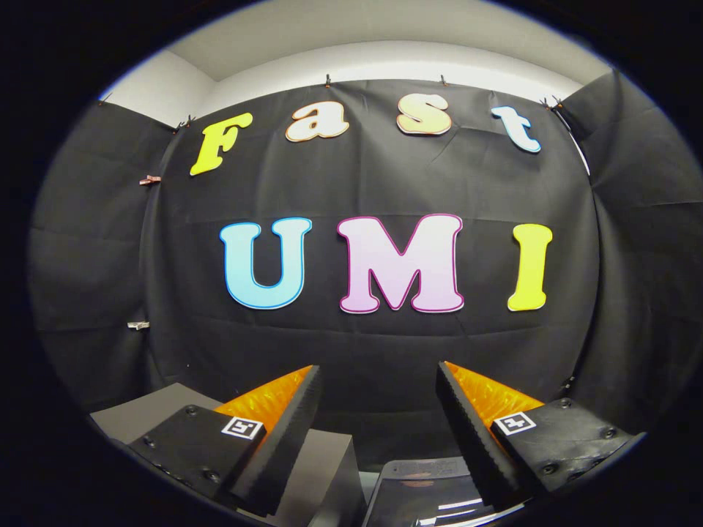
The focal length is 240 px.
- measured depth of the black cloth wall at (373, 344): 69 centimetres.
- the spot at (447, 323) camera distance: 65 centimetres.
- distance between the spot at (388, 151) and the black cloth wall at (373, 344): 71 centimetres.
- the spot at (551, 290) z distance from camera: 59 centimetres.
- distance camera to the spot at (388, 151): 71 centimetres.
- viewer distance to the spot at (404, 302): 67 centimetres.
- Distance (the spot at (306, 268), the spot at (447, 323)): 47 centimetres.
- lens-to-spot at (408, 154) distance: 70 centimetres.
